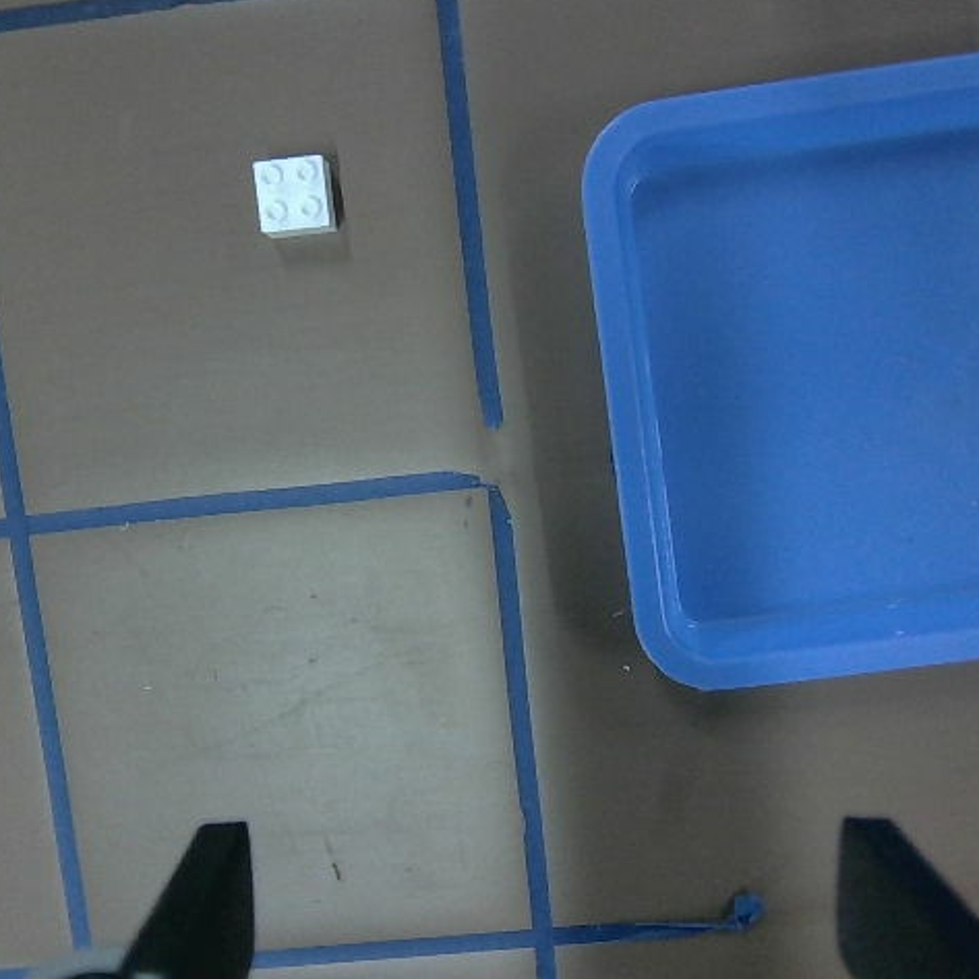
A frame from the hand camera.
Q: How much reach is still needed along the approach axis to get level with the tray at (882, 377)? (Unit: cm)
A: 30.7 centimetres
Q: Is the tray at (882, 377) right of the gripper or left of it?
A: right
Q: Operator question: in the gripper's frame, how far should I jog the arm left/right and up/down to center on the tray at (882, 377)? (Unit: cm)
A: right: 17.8 centimetres, up: 7.5 centimetres
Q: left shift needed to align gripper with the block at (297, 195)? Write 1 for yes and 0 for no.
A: 1
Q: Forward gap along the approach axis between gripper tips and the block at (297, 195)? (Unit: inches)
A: 11.9 inches
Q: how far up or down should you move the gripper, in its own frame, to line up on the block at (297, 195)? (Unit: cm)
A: up: 15.9 centimetres
